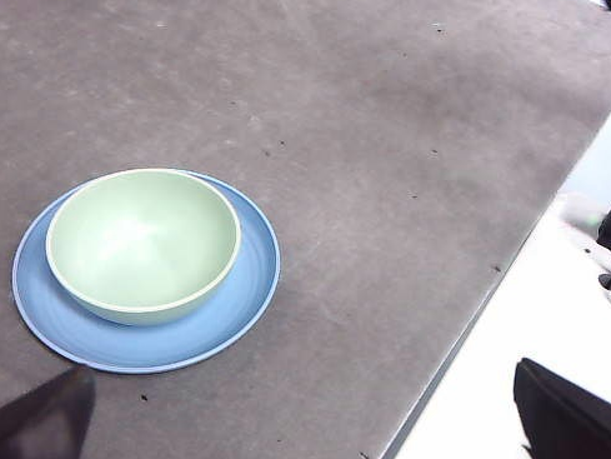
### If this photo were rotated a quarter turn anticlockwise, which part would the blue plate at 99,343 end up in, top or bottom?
Bottom.

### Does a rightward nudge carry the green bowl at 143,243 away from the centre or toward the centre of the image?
Toward the centre.

